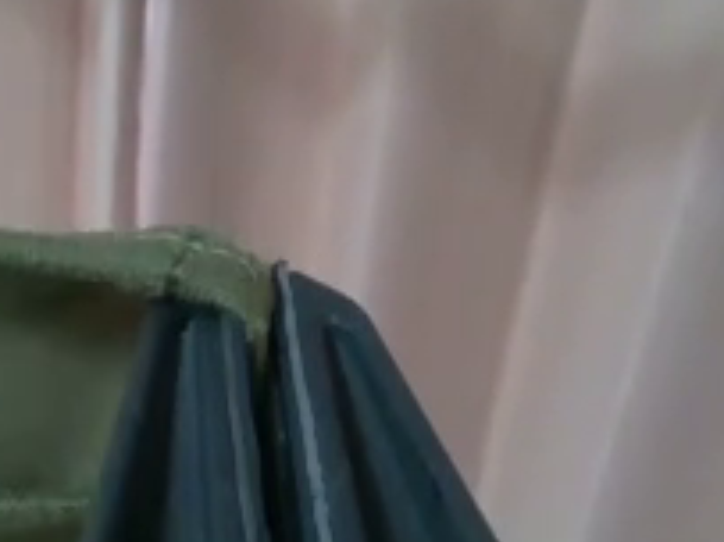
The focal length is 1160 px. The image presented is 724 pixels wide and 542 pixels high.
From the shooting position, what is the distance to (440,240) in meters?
0.711

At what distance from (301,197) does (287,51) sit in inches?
3.75

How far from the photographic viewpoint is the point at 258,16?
726mm

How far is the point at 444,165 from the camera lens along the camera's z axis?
2.249 feet

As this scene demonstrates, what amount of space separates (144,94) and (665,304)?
34.2 centimetres

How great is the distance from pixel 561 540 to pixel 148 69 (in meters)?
0.413

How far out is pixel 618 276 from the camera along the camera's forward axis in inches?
28.22

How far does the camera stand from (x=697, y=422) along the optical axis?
719mm

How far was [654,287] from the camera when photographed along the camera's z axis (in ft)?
2.315

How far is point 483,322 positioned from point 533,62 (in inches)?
6.57

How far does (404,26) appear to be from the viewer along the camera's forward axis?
2.170ft

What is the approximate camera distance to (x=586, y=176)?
2.305 feet

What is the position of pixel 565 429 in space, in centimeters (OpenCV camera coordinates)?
(12.7, 10.3, 77.2)

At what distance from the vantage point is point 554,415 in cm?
77.1

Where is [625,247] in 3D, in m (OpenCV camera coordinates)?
(0.149, -0.011, 0.708)

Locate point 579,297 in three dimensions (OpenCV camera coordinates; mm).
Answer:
(128, 18, 734)
